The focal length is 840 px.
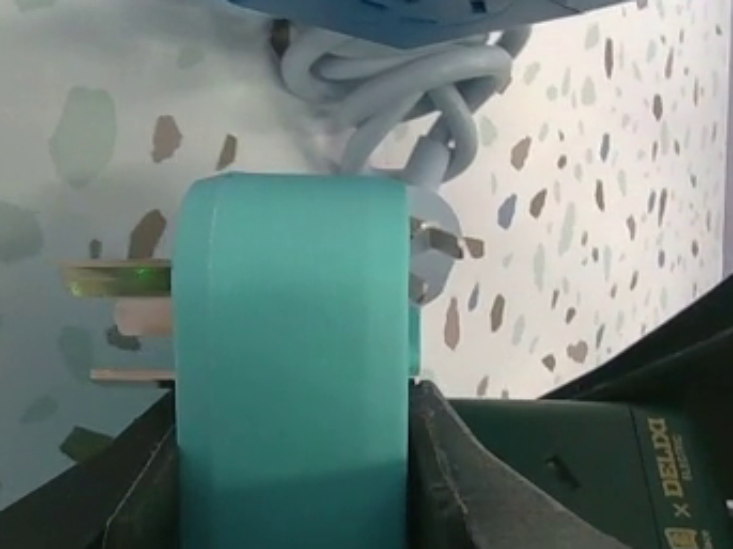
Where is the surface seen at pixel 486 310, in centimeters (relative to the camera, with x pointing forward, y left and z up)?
(34.1, -4.9, -1.5)

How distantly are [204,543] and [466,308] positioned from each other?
228 millimetres

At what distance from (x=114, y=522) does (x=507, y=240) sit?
0.932ft

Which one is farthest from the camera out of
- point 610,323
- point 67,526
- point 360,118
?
point 610,323

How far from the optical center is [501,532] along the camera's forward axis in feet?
0.27

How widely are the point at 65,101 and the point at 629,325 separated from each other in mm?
414

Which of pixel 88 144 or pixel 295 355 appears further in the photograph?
pixel 88 144

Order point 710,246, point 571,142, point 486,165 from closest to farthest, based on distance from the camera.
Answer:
point 486,165 → point 571,142 → point 710,246

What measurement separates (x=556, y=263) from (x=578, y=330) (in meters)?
0.05

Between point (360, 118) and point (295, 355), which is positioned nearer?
point (295, 355)

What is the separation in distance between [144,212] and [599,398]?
108mm

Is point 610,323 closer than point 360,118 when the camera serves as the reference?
No

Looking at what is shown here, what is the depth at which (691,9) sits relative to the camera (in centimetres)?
55.2

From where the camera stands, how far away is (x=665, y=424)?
16.2cm

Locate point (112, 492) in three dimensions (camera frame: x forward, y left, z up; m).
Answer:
(0.091, 0.028, -0.024)

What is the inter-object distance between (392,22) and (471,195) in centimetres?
16.1

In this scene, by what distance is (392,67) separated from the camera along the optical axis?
205mm

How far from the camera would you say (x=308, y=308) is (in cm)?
10.6

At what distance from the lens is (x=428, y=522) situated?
0.316ft

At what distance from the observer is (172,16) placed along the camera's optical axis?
18.6 centimetres

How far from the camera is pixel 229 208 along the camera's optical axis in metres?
0.11

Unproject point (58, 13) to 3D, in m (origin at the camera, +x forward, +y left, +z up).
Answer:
(0.162, 0.061, 0.052)

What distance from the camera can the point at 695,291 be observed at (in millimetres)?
651
